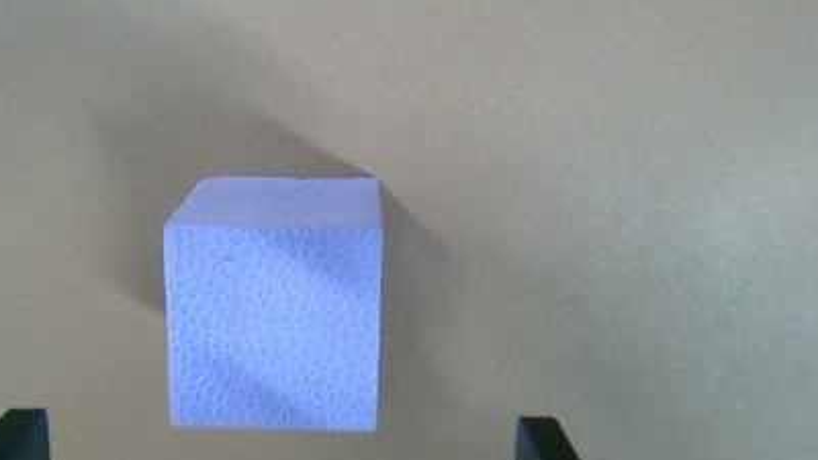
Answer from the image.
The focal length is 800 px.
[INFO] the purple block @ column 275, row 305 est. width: 6 centimetres.
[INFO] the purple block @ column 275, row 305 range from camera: 22 centimetres.
